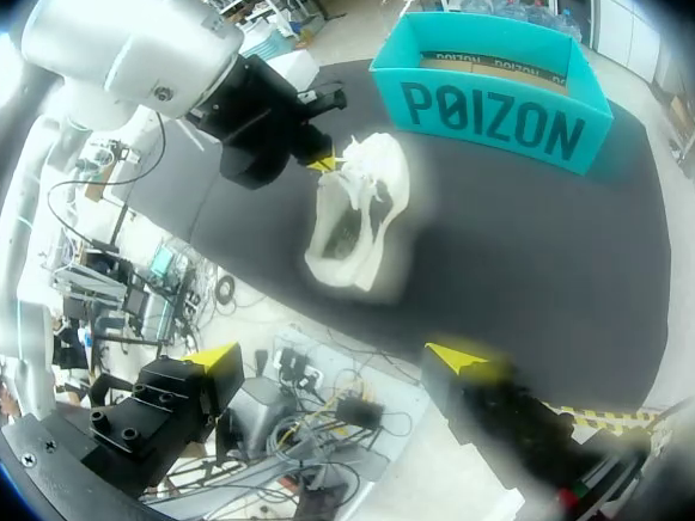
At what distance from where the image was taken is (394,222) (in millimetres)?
417

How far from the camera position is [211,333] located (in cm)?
155.1

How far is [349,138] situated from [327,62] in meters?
2.336

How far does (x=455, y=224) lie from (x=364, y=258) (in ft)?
0.521

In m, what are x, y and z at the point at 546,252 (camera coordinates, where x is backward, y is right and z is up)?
(-0.303, 0.309, 0.010)

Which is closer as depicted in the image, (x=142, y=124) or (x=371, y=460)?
(x=371, y=460)

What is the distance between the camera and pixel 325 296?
43.1cm

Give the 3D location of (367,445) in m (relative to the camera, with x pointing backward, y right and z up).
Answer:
(-0.866, 0.097, -0.788)

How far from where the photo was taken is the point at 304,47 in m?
2.322

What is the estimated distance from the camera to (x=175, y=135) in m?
1.052

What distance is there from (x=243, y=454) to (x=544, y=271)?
1268 mm

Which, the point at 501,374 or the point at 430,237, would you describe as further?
the point at 430,237

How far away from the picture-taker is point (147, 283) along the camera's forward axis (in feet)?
5.214

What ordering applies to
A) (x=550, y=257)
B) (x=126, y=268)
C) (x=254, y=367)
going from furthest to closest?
(x=126, y=268)
(x=254, y=367)
(x=550, y=257)

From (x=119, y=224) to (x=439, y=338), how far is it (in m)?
5.206

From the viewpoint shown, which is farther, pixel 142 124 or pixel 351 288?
pixel 142 124

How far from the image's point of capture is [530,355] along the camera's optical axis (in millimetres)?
278

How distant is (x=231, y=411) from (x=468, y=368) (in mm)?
1226

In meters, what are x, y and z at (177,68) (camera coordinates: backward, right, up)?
(-0.100, -0.109, 0.126)

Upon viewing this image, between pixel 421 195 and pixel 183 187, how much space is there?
0.844 meters

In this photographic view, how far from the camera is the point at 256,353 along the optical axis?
1.346 m

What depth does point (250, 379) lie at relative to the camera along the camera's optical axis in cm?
106.9

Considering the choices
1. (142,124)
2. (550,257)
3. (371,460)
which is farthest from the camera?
(142,124)
